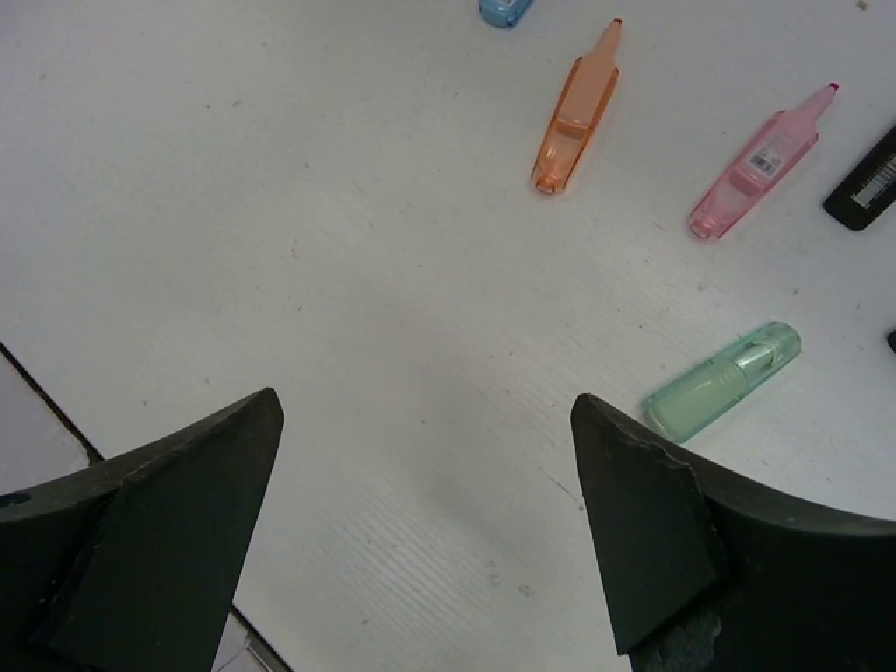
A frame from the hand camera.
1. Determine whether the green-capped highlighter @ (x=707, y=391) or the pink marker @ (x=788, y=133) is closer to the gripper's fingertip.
the green-capped highlighter
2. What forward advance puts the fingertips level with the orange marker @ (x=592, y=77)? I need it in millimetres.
230 millimetres
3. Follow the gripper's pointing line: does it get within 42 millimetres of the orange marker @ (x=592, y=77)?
no
